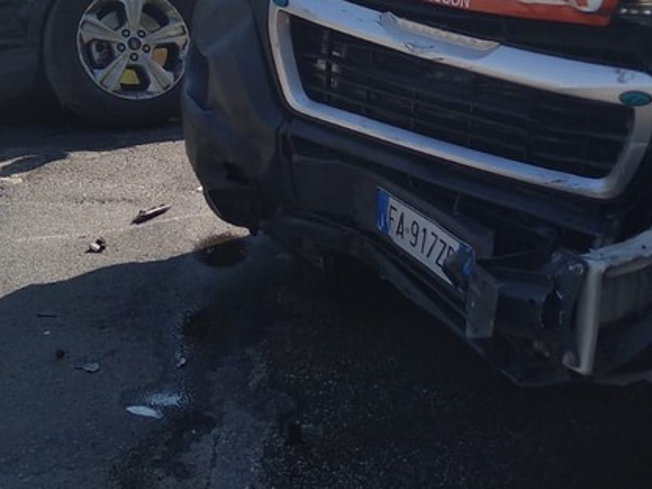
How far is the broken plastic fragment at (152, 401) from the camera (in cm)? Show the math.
Edges: (124, 408), (187, 401)
Real span ≈ 19.8 cm
Apparent span = √((187 - 124)² + (408 - 401)²) = 63 px
Focal length ≈ 1170 px
Distance from the camera = focal length × real span / apparent span = 1170 × 19.8 / 63 = 367.7 cm
